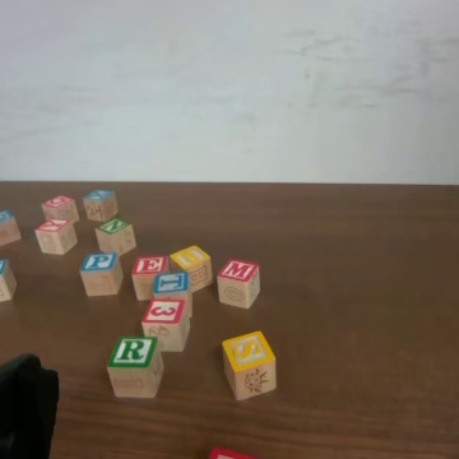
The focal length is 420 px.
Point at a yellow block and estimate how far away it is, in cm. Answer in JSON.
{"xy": [249, 352], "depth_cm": 29.2}
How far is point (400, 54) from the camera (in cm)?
52.3
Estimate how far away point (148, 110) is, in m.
0.605
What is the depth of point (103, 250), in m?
0.472
